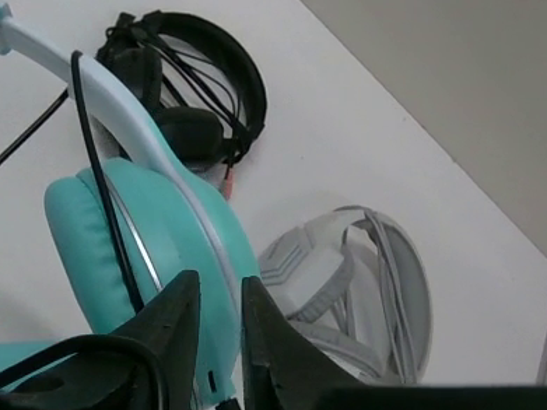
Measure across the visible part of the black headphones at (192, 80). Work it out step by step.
True span ≈ 16.0 cm
Endpoints: (141, 19), (248, 148)
Span in the image = √((248 - 141)² + (148 - 19)²) = 168 px
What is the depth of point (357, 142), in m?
0.664
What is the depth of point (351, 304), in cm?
56.1
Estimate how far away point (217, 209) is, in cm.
18.6
